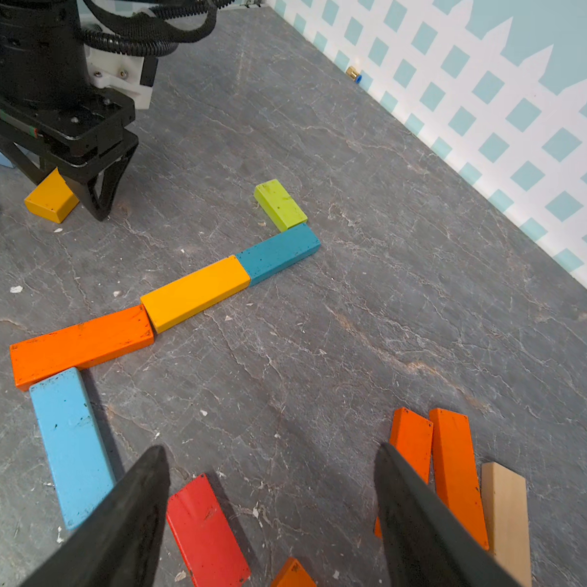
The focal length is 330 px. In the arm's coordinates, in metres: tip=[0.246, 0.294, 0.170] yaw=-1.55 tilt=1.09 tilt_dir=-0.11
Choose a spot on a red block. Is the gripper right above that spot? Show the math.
Red block: pixel (205, 529)
Spot straight below the gripper: (216, 504)
Offset right in the picture ≈ -0.006 m
Offset up in the picture ≈ -0.013 m
Picture right, in the arm's axes = (cos(yaw), sin(yaw)) = (cos(-1.55), sin(-1.55)) = (0.021, -1.000)
Picture up, in the arm's axes = (-sin(yaw), cos(yaw)) = (1.000, 0.021)
Move = offset right × picture right + offset up × picture up = -0.006 × (0.021, -1.000) + (-0.013) × (1.000, 0.021) = (-0.013, 0.006) m
Goal = tip + move = (0.246, 0.294) + (-0.013, 0.006) = (0.233, 0.300) m
Length of the move = √((-0.013)² + 0.006²) = 0.014 m
Lined up (within 0.02 m)? 0.014 < 0.02, so yes
